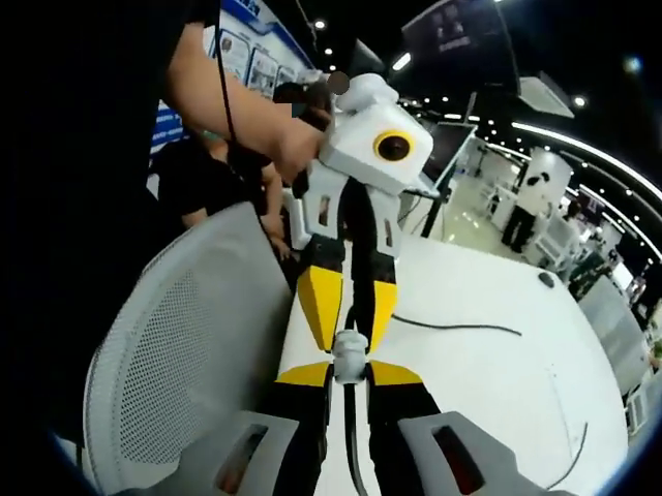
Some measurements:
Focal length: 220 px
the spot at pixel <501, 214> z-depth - 3186 mm
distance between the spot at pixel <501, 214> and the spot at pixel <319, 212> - 4316 mm
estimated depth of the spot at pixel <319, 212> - 142 mm
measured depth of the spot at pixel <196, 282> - 212 mm
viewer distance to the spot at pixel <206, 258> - 230 mm
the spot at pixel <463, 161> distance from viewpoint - 4504 mm
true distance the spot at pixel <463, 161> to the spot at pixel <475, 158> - 350 mm
